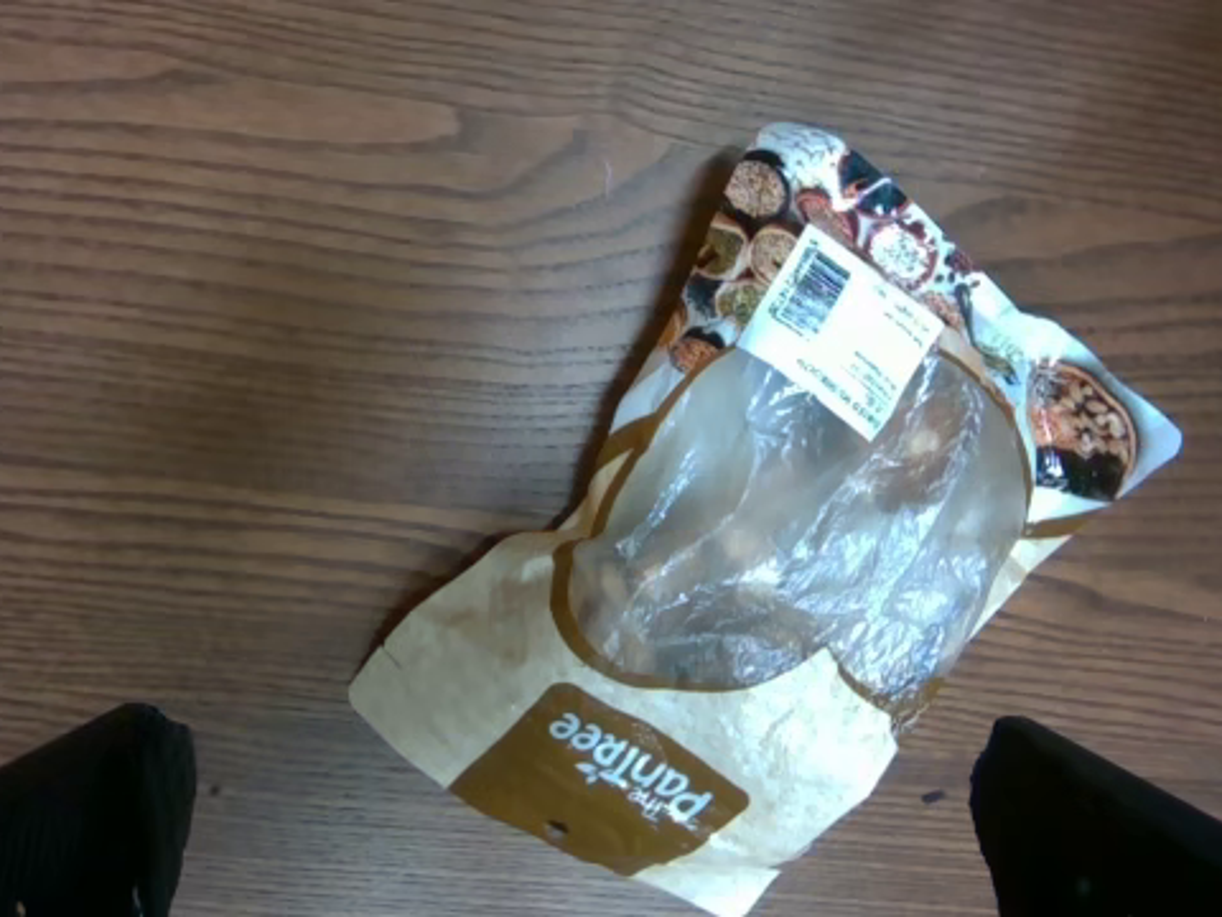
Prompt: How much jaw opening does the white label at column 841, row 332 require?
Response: 4.4 centimeters.

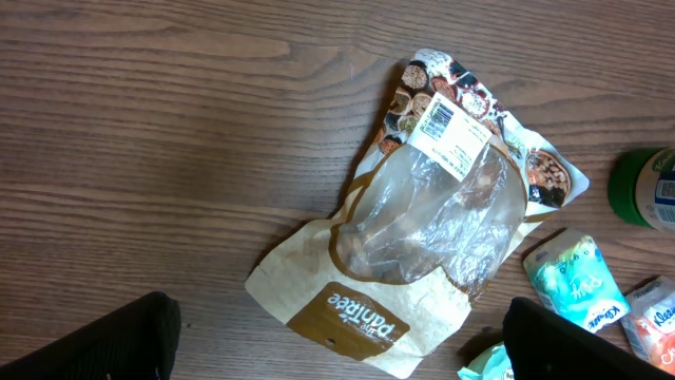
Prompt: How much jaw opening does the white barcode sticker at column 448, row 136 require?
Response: 4.5 centimeters.

